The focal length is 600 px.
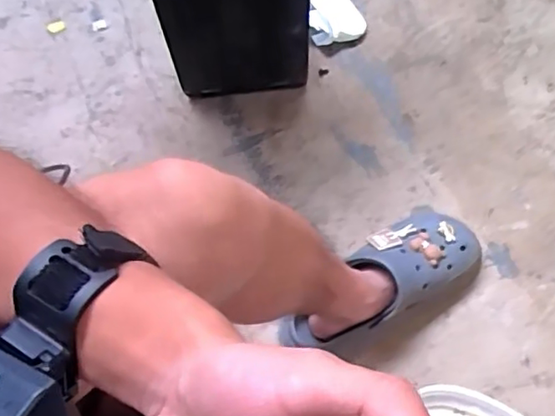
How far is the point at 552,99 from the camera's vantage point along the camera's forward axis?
0.858 meters

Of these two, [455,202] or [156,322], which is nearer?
[156,322]

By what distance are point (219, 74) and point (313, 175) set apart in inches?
7.54

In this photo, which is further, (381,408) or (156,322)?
(156,322)

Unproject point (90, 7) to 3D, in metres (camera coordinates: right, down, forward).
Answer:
(-0.294, -0.322, 0.987)

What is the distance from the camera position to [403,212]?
2.626ft

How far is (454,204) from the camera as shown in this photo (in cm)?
81.0

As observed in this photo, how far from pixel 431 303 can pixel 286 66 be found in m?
0.380

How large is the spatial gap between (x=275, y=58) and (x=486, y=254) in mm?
389

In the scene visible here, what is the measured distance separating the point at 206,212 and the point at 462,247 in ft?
1.528

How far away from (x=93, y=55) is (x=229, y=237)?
0.699 meters

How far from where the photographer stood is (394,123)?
0.867 meters

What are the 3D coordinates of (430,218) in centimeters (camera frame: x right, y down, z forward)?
(19.9, 1.3, 75.0)

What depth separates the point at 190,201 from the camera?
34.5cm

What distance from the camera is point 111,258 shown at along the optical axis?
279 mm

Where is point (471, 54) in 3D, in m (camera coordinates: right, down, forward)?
(0.308, -0.241, 0.909)

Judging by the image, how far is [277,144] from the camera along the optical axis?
2.839 ft

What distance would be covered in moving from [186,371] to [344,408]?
0.244 feet

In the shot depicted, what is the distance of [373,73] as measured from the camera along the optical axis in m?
0.906

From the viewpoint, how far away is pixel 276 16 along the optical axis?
743 mm

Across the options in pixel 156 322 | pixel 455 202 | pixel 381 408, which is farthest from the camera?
pixel 455 202

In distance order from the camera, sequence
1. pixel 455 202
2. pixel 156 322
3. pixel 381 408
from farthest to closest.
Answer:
pixel 455 202
pixel 156 322
pixel 381 408
